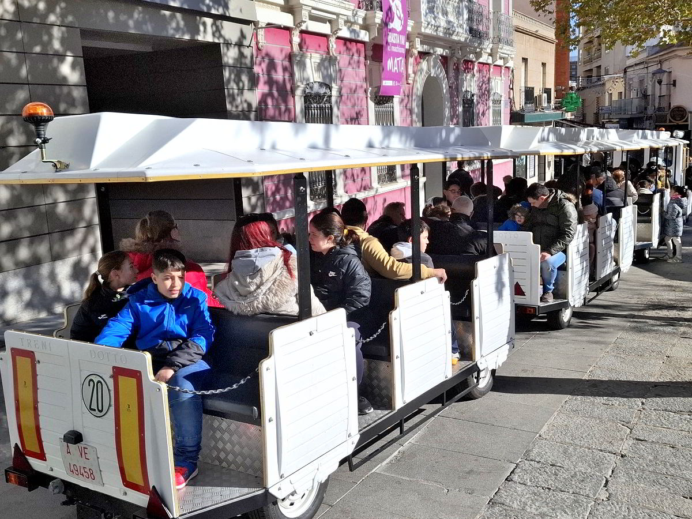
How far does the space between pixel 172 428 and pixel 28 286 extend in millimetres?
5973

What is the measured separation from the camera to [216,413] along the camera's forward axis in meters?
3.87

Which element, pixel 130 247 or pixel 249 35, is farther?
pixel 249 35

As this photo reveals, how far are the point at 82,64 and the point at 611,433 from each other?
8153mm

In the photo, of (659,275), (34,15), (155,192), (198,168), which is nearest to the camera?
(198,168)

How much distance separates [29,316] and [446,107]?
51.9 ft

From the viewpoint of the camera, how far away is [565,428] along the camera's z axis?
5.41 meters

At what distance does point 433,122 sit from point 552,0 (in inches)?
349

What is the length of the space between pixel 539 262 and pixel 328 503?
4334 mm

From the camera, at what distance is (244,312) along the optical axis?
422cm

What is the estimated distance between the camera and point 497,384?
21.5ft

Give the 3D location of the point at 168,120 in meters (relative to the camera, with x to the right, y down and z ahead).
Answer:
(-0.97, -0.76, 3.72)

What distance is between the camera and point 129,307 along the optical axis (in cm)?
393

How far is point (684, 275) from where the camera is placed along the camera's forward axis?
1144cm

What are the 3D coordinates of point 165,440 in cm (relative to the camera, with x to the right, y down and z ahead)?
(-86, 86, 324)

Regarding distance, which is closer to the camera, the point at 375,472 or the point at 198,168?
the point at 198,168

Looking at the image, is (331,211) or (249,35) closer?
(331,211)

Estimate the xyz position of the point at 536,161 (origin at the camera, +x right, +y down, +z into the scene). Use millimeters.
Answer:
(8189, -4200, 29172)

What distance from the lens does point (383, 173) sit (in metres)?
17.8

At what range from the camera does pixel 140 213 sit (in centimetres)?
1411

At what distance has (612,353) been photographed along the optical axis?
7.32 metres

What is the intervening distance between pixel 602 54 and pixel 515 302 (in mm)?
61945

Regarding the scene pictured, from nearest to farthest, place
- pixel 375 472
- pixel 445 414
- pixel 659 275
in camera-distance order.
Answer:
pixel 375 472 < pixel 445 414 < pixel 659 275
